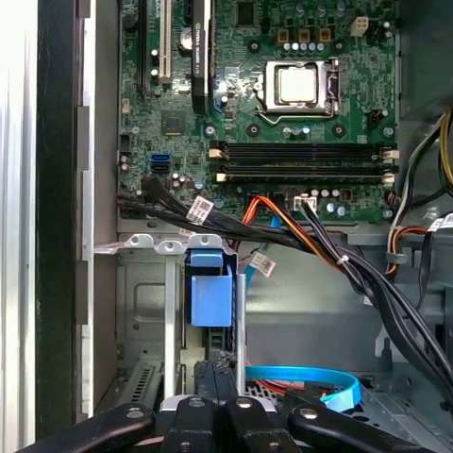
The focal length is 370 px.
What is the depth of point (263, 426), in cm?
9.8
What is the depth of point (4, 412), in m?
0.358
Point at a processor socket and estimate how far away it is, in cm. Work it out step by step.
Pixel: (292, 89)
Opposite edges: (256, 90), (338, 88)
Apparent size = √((338 - 256)² + (90 - 88)²) = 82 px
Physical size ≈ 7.2 cm
Depth = focal length × physical size / apparent size = 370 × 7.2 / 82 = 32.5 cm
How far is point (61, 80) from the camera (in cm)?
17.8
